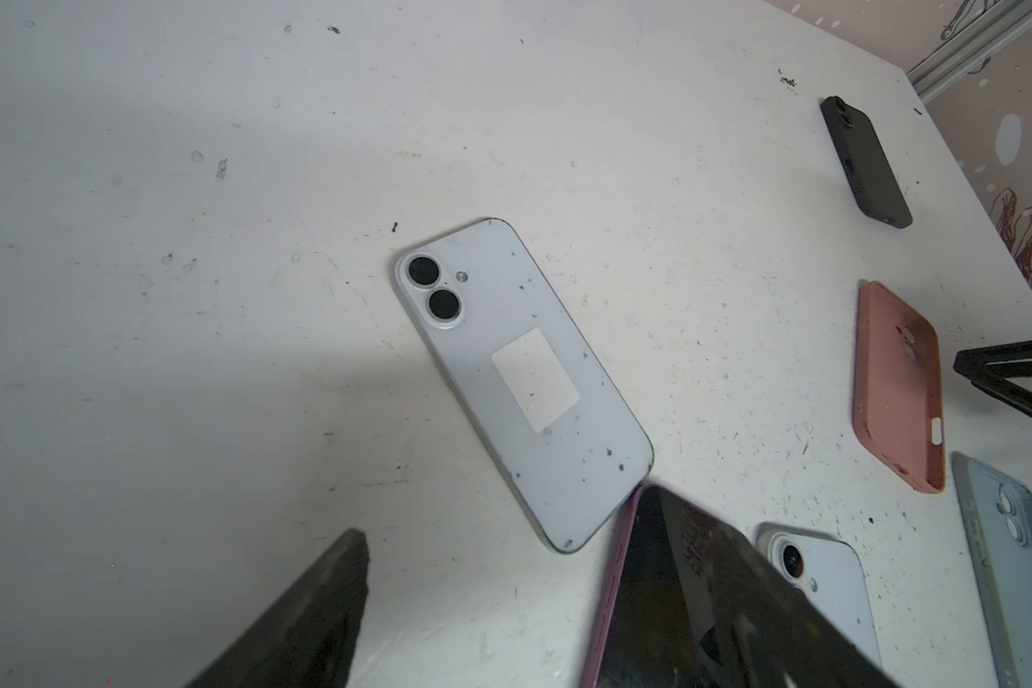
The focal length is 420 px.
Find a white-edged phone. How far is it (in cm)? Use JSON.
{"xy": [558, 427], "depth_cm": 19.4}
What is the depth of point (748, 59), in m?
0.441
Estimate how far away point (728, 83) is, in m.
0.403
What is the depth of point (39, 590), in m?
0.120
